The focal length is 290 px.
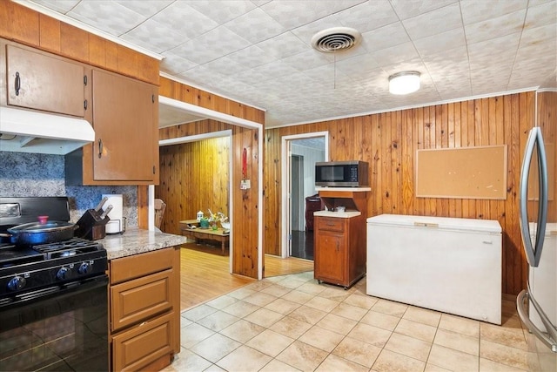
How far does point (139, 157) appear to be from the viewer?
7.09 feet

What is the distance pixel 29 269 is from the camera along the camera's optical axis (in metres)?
1.35

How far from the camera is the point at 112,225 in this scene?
2.14 m

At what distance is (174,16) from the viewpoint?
175cm

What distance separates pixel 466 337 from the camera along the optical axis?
2439mm

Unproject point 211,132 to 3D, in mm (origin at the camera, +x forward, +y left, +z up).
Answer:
(4266, 972, 775)

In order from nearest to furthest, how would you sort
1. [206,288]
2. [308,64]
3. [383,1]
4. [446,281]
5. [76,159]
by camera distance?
[383,1] < [76,159] < [308,64] < [446,281] < [206,288]

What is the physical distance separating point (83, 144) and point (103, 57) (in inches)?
24.4

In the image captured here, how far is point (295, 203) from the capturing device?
786cm

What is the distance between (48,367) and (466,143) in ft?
13.3

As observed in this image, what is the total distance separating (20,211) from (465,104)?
423cm

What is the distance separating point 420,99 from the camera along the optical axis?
11.3 ft

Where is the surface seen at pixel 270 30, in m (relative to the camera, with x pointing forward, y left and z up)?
(1.90, 0.05, 1.01)

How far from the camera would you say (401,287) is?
311cm

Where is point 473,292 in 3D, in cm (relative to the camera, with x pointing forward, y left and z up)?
(273, -182, -99)

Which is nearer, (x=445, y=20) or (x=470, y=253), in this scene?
(x=445, y=20)

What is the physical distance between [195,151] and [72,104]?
15.2ft

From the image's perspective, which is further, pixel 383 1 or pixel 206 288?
pixel 206 288

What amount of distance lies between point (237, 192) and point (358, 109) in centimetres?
199

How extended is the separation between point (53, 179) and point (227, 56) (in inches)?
60.5

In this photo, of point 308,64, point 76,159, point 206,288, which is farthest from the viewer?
point 206,288

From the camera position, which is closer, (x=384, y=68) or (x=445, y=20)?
(x=445, y=20)

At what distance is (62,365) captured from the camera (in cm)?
146
